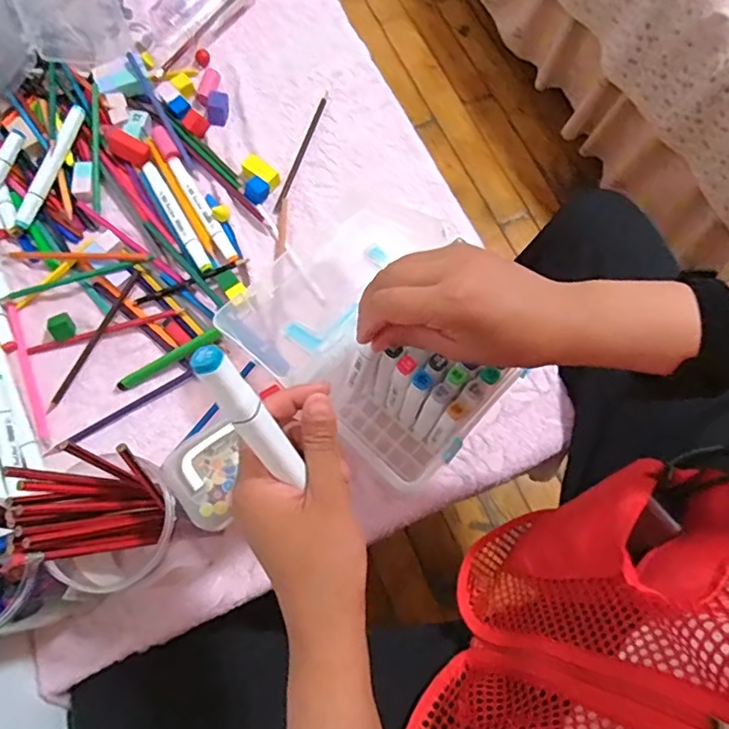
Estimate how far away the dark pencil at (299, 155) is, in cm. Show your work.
Edges: (326, 93), (275, 214)
Physical size parallel to the image plane ≈ 15.4 cm
Size in pixels = √((326 − 275)² + (214 − 93)²) = 131 px
Focal length ≈ 560 px
Distance = focal length × physical size / size in pixels = 560 × 15.4 / 131 = 65.8 cm
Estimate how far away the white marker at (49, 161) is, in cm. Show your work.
Edges: (80, 107), (18, 232)
Physical size parallel to the image plane ≈ 15.7 cm
Size in pixels = √((80 − 18)² + (232 − 107)²) = 140 px
Distance = focal length × physical size / size in pixels = 560 × 15.7 / 140 = 62.8 cm
